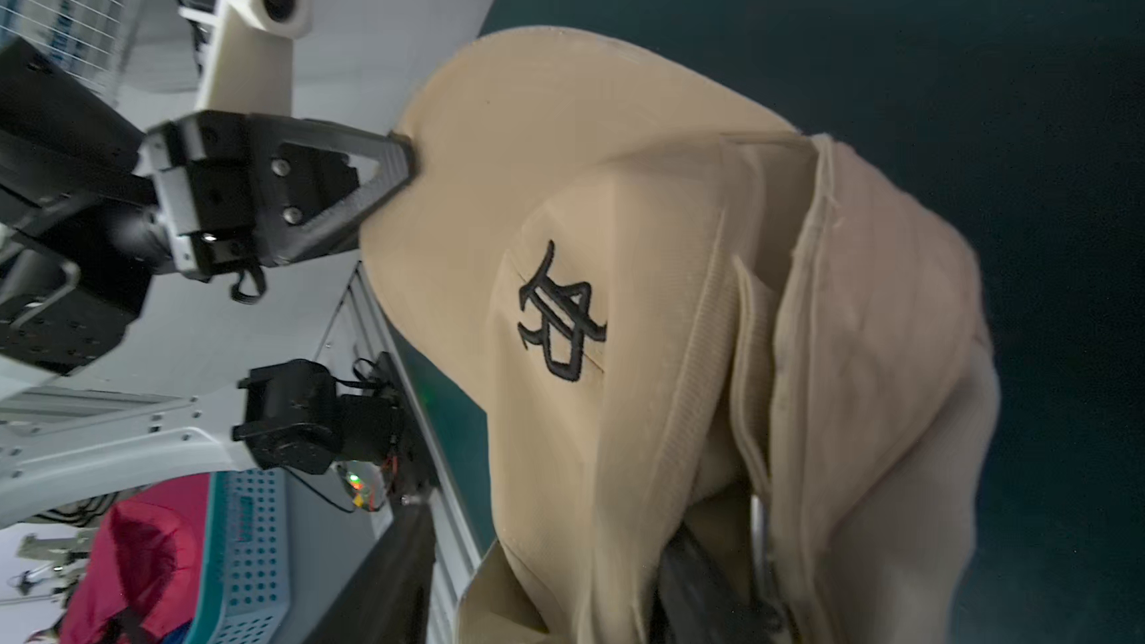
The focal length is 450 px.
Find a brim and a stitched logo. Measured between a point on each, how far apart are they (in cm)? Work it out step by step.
Brim: pixel (544, 101), depth ≈ 17.6 cm
Stitched logo: pixel (562, 304), depth ≈ 15.7 cm
Difference in the image plane ≈ 7.3 cm
Depth difference = 17.6 - 15.7 = 1.9 cm
Total distance = sqrt(difference in the image plane^2 + depth difference^2) = sqrt(7.3^2 + 1.9^2) = 7.5 cm
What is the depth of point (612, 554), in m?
0.08
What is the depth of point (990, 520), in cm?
16.9
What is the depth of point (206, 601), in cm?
55.2
